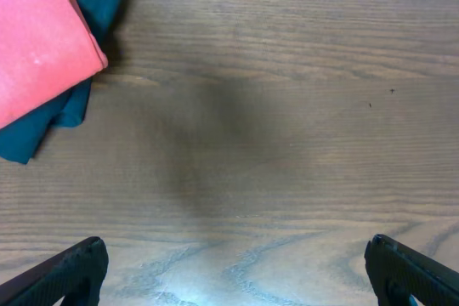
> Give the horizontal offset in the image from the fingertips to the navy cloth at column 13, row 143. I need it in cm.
left: 20.8
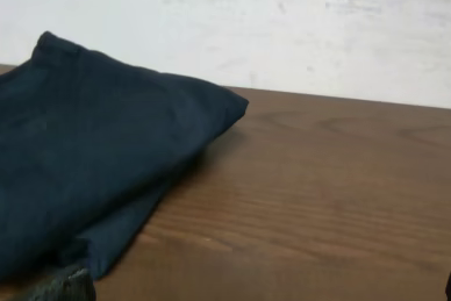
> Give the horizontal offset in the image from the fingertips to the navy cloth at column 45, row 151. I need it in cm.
left: 16.5
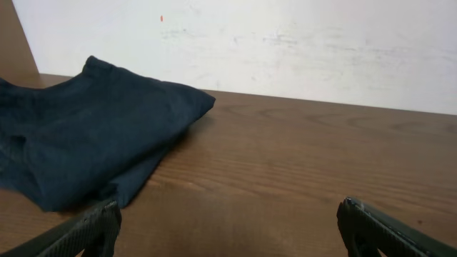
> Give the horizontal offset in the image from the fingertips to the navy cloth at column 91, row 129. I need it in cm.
left: 16.5
